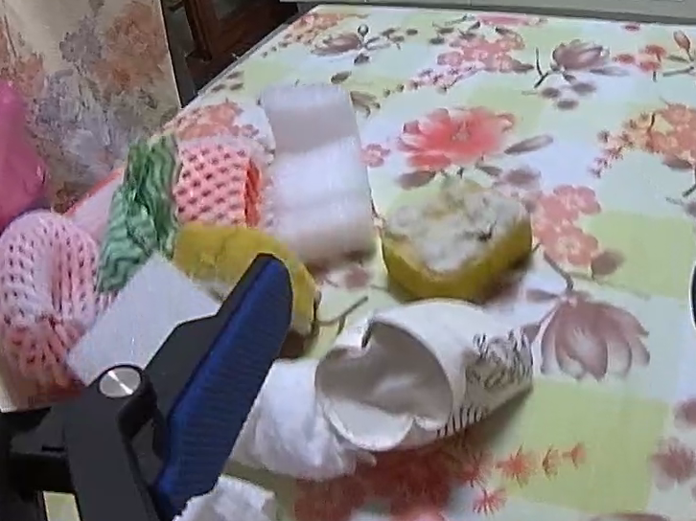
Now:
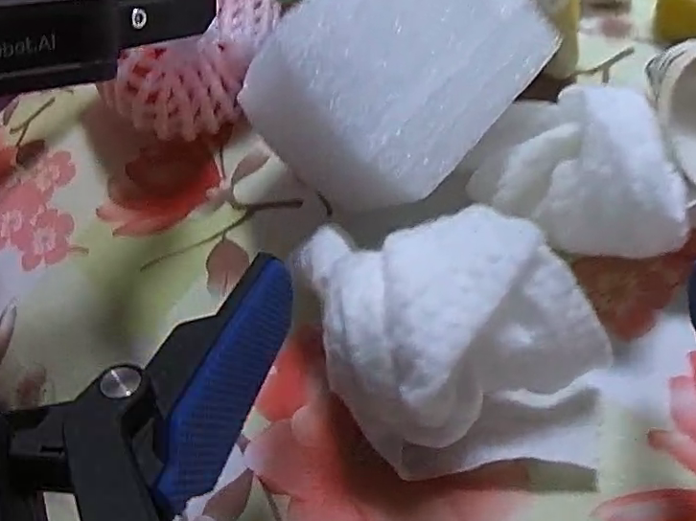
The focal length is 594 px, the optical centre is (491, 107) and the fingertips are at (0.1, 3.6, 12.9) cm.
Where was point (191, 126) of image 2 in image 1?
[62, 378]
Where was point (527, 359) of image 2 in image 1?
out of view
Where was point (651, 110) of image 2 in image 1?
[313, 385]
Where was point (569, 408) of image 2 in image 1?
out of view
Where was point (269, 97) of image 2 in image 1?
[86, 380]
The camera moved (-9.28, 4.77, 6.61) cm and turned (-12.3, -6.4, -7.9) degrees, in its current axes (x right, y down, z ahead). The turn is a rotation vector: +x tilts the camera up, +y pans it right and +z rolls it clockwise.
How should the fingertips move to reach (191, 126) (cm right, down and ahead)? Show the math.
Match in image 1: (62, 378)
Lens distortion: too large to triangulate
Depth ≈ 18.7 cm
Right of the camera ≈ -10.4 cm
Down from the camera ≈ 0.7 cm
Offset = (right, down, depth) − fingertips = (-10.4, 0.7, 18.7) − (0.1, 3.6, 12.9) = (-10.5, -2.9, 5.8) cm
Would closing now pinch that exact spot? no
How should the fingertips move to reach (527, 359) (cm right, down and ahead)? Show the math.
Match in image 1: out of view, so can't triangulate
Depth ≈ 11.1 cm
Right of the camera ≈ 0.7 cm
Down from the camera ≈ 5.0 cm
Offset = (right, down, depth) − fingertips = (0.7, 5.0, 11.1) − (0.1, 3.6, 12.9) = (0.6, 1.4, -1.8) cm
Would closing now pinch that exact spot? yes
